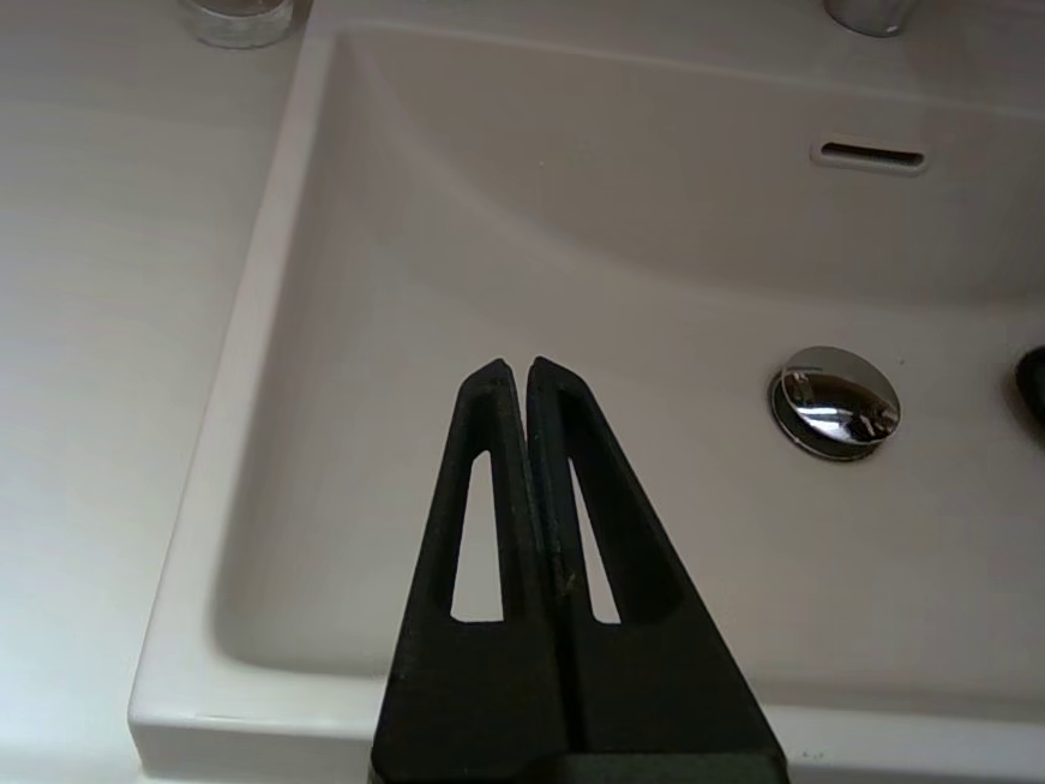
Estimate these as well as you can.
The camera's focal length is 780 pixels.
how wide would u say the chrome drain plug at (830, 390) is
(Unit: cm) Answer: 6.6
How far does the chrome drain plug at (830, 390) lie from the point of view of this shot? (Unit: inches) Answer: 17.1
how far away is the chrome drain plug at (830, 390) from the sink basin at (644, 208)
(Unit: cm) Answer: 14.7
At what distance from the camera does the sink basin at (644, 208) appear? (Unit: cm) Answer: 44.5
